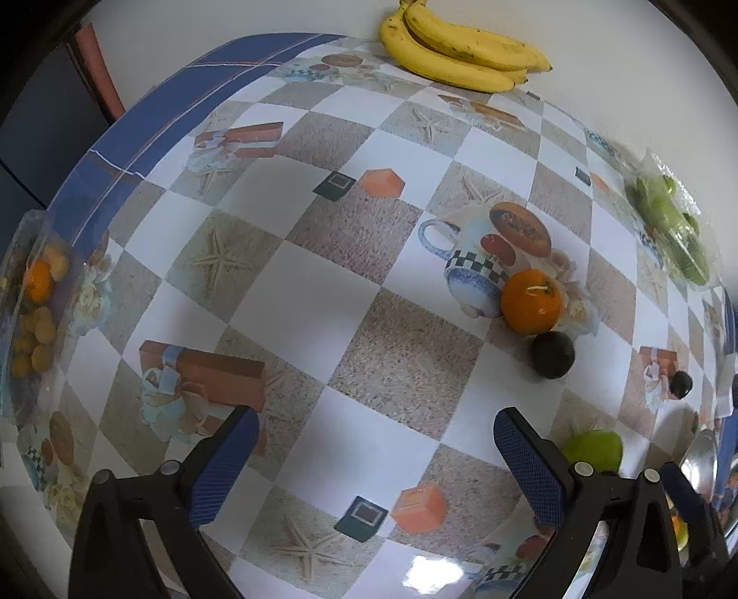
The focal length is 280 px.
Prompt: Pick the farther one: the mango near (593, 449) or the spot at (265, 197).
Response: spot at (265, 197)

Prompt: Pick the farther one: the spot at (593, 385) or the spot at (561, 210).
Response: spot at (561, 210)

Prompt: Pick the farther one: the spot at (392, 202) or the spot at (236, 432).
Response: spot at (392, 202)

